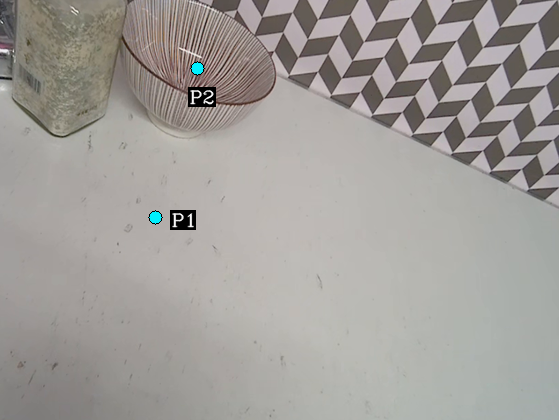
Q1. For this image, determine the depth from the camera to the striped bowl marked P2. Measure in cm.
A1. 36.4 centimetres.

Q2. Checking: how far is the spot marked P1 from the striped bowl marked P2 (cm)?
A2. 13.5 centimetres.

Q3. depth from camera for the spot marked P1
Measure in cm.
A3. 28.8 centimetres.

